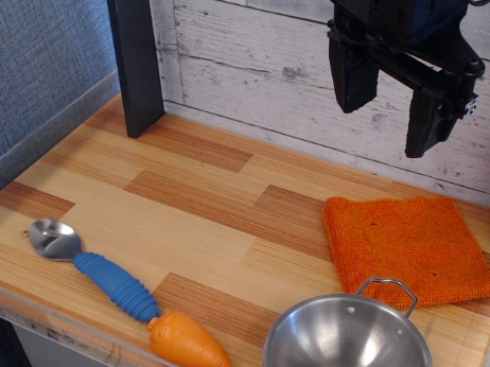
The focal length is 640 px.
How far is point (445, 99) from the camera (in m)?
0.321
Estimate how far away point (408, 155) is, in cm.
35.8
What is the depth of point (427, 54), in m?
0.311
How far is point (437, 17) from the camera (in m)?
0.319
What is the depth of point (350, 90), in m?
0.377
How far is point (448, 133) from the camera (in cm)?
35.5
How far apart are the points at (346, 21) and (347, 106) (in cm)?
5.1
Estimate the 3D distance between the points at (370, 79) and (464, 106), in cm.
8.2
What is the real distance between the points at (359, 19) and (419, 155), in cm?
7.8
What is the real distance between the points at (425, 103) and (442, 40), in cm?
3.1
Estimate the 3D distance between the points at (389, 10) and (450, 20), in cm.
3.7
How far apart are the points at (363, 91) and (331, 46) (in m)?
0.038
